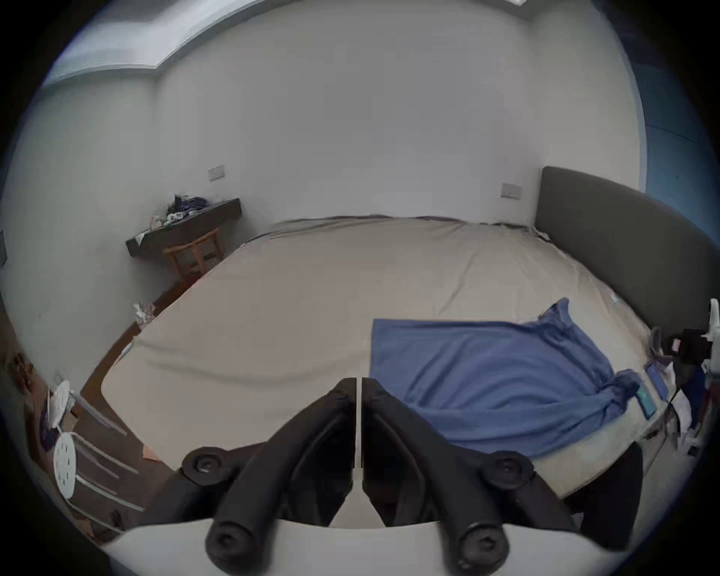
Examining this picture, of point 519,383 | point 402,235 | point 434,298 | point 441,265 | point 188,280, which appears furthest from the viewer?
point 188,280

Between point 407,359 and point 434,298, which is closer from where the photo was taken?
point 407,359

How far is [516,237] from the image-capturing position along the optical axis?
107.9 cm

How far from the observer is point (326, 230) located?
48.13 inches

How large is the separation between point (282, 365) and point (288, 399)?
0.293ft

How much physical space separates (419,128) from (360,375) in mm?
1399

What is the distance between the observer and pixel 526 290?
609mm

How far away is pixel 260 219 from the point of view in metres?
1.50

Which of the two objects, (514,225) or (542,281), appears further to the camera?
(514,225)

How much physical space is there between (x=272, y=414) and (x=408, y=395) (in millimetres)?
254

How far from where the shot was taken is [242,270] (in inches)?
33.53

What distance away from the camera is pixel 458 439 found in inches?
10.58

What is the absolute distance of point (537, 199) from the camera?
3.761 feet

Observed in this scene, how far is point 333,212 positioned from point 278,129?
726 millimetres

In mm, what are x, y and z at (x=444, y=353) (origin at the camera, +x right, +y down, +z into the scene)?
(184, 141, 430)

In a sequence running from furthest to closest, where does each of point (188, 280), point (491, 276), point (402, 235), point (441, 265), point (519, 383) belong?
point (188, 280) > point (402, 235) > point (441, 265) > point (491, 276) > point (519, 383)

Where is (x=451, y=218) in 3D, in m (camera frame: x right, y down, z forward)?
(0.640, -0.491, 1.359)

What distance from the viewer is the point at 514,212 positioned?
49.15 inches

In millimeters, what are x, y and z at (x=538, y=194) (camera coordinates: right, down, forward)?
(1335, -708, 1125)

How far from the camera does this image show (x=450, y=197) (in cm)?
128.1

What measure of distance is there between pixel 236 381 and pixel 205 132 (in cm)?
189.5

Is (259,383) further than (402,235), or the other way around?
(402,235)

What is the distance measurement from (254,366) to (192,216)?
1.23m
